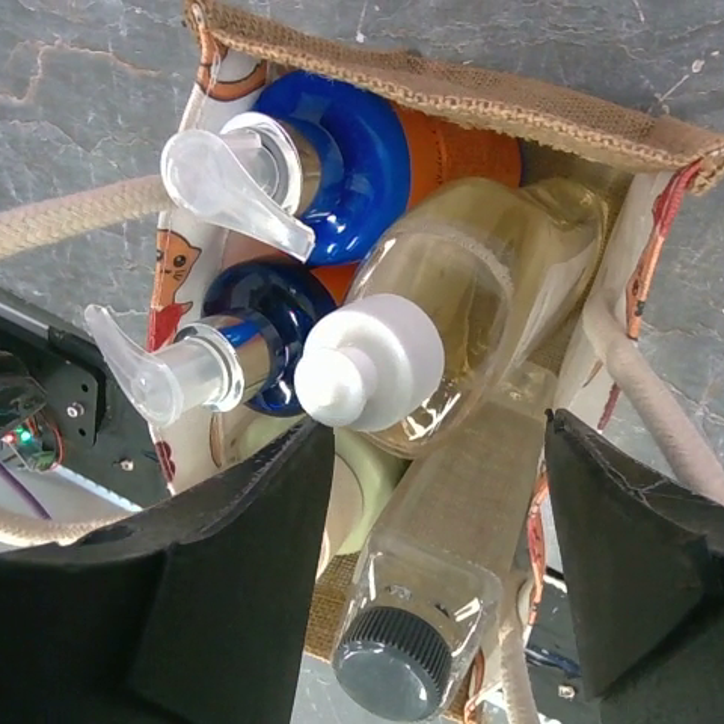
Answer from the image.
From where this photo was taken, how far away is the amber bottle at 483,287? 0.150 meters
Could you tell me how far to the left or right the amber bottle at 483,287 is from the fingers? right 0.012 meters
